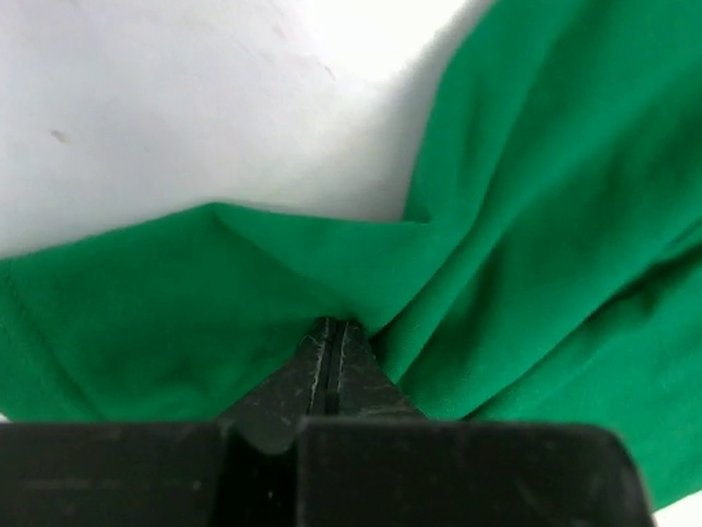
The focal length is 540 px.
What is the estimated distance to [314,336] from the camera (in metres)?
0.129

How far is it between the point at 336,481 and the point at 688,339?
156mm

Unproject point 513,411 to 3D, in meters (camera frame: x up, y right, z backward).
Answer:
(-0.044, 0.049, -0.160)

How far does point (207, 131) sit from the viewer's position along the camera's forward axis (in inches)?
4.84

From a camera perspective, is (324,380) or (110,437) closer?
(110,437)

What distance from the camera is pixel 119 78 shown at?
11.6 centimetres

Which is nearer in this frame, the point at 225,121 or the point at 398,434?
the point at 398,434

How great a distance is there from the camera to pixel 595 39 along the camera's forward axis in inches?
4.62

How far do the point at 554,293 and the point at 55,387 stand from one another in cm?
13.4

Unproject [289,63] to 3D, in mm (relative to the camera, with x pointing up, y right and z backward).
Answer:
(44, -13, -118)

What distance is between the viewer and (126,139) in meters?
0.121

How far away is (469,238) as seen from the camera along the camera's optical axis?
5.32 inches

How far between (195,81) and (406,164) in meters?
0.052

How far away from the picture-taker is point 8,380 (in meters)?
0.141

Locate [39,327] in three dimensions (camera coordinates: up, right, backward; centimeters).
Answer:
(-1.6, -7.8, -13.5)

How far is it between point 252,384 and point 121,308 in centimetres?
4.0

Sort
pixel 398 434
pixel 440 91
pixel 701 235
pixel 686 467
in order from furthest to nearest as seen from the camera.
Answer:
pixel 686 467, pixel 701 235, pixel 440 91, pixel 398 434

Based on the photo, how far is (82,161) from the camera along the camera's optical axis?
0.122m

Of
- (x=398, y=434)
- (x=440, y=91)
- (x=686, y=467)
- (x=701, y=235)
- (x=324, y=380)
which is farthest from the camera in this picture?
(x=686, y=467)

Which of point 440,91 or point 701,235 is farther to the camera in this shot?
point 701,235

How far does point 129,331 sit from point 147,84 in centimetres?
6.1

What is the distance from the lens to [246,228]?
12.9 cm

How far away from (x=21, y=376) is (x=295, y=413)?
0.096m
